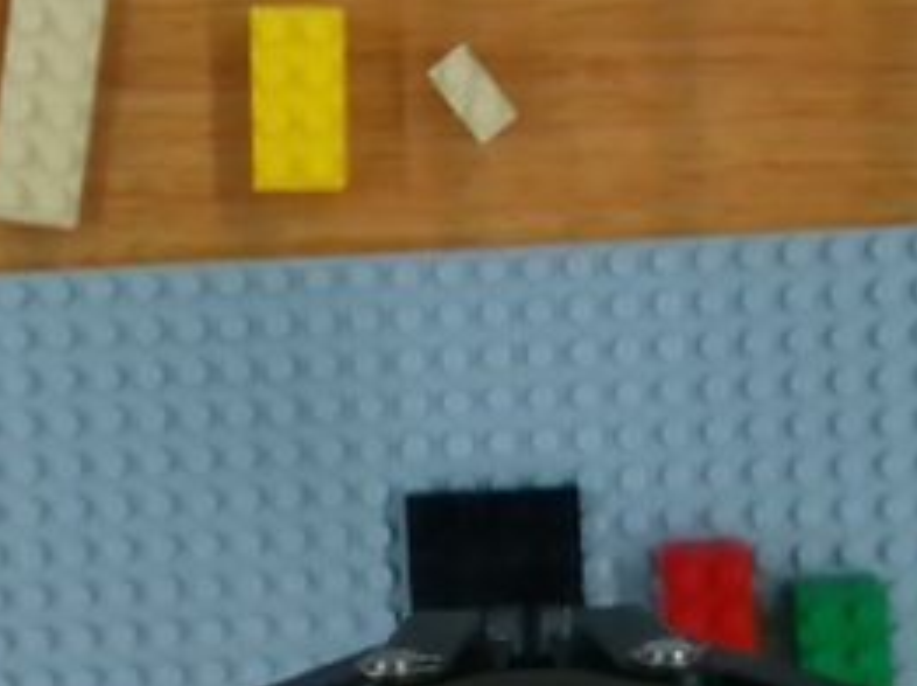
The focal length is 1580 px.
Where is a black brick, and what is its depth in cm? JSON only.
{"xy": [491, 547], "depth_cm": 28.6}
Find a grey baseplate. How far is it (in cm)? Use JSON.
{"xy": [285, 418], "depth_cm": 29.0}
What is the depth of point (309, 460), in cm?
29.2
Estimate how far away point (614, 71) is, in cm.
28.8
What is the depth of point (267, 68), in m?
0.28
